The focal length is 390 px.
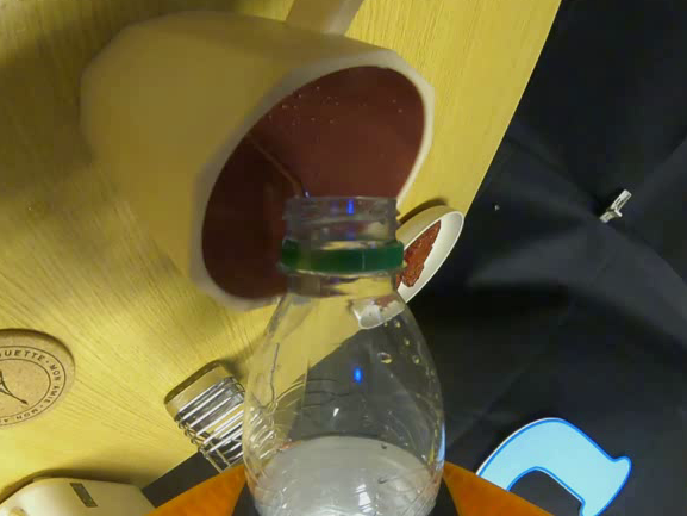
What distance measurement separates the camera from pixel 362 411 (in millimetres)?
86

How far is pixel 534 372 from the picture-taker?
25.50 inches

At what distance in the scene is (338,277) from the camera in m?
0.09

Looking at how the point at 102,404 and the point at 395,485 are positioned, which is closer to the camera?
the point at 395,485

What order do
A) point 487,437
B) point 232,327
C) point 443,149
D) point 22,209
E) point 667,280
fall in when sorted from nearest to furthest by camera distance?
1. point 22,209
2. point 232,327
3. point 443,149
4. point 487,437
5. point 667,280

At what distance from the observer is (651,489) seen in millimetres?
474

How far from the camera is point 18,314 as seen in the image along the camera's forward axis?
0.612 feet

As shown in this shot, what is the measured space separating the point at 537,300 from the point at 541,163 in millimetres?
432

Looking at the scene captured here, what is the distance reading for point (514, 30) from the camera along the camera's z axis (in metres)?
0.38

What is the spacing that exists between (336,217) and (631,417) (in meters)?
0.87

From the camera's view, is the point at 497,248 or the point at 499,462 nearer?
the point at 499,462

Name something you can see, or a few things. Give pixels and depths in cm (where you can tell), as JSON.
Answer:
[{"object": "cream cup", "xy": [244, 132]}, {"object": "clear plastic bottle", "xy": [345, 430]}, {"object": "round cork coaster", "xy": [2, 379]}, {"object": "small white dish", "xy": [442, 243], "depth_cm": 61.0}]

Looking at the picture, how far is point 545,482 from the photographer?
507 millimetres

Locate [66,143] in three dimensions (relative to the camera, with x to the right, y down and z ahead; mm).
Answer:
(-144, -74, 158)

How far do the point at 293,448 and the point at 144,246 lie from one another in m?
0.22

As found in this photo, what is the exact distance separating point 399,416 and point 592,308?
2.858ft

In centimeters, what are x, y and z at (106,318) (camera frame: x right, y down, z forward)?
(-18.7, 4.9, 26.3)

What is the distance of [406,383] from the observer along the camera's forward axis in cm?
9.1
